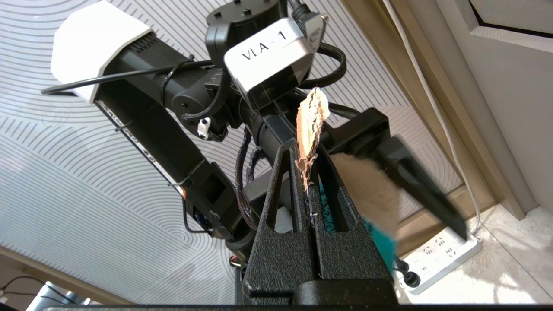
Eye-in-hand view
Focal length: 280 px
What distance is there between the spot at <84, 60> and the white power strip at pixel <436, 259>? Measure in mm. Don't use digits. Answer: eight hundred fifty-nine millimetres
Tell me the distance from the viewpoint to the white power strip at pixel <436, 259>. Measure in mm. Don't use digits. Answer: seven hundred thirty-three millimetres
In this picture, how far from the camera is the spot at <70, 77>? Measure in mm. Don't use digits. Answer: three hundred twelve millimetres
Give an estimate of the distance between the spot at <206, 84> and the spot at <59, 229>. Measure in mm. Don't use digits. Answer: seven hundred forty-one millimetres
How far is it from the spot at <33, 37> over to the spot at <398, 130>? Measure in mm. Don't use digits. Answer: seven hundred sixty-four millimetres
